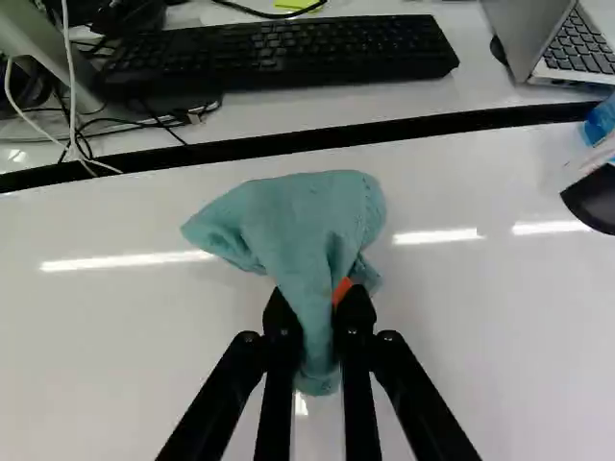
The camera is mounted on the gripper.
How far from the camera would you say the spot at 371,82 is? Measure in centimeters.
28.9 cm.
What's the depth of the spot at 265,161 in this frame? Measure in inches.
10.4 in.
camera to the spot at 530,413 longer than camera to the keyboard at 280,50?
No.
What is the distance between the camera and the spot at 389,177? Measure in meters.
0.246 m.
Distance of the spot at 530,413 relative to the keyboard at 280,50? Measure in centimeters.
42.7 cm.
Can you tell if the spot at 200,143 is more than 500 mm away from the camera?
No.
